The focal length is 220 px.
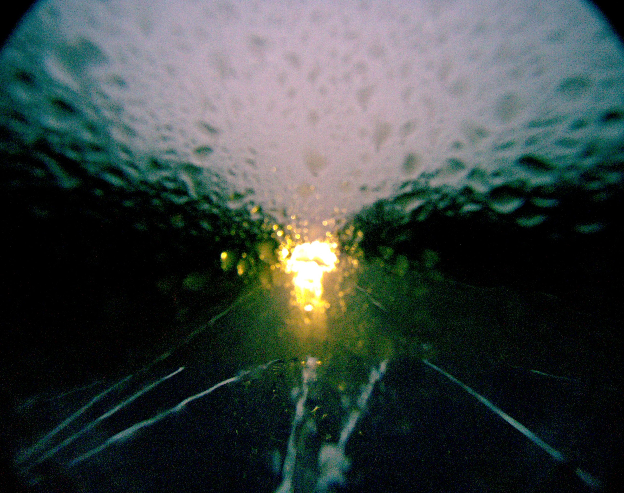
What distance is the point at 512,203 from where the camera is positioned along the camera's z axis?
468 inches

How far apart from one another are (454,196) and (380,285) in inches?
587

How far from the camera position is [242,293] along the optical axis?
8.28 meters

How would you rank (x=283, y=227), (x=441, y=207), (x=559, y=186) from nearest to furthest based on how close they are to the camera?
(x=559, y=186), (x=441, y=207), (x=283, y=227)

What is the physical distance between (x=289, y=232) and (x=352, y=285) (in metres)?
61.2

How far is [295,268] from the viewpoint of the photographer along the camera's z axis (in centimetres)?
278

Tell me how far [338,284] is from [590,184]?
10331mm

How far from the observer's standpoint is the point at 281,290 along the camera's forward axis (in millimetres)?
8523

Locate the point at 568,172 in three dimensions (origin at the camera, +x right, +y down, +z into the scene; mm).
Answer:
(10648, -3168, 9145)

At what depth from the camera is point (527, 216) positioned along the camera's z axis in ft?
37.0

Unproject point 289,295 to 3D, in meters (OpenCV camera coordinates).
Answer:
(-0.82, 1.63, 7.67)

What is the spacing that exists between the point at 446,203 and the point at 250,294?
18.7 metres

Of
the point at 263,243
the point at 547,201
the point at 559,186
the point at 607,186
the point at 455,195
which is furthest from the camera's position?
the point at 263,243

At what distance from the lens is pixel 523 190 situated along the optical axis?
1091 centimetres

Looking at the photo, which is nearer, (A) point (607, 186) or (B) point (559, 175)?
(A) point (607, 186)

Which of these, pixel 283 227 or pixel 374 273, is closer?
pixel 374 273

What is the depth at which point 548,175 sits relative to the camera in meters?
10.5

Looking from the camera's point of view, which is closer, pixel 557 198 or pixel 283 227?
pixel 557 198

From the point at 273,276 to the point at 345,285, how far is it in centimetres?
542

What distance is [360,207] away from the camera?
199 ft

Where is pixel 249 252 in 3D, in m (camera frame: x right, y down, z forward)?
(-7.48, 0.43, 25.83)

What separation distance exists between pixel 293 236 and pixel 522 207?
202 feet

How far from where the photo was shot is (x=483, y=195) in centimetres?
1549
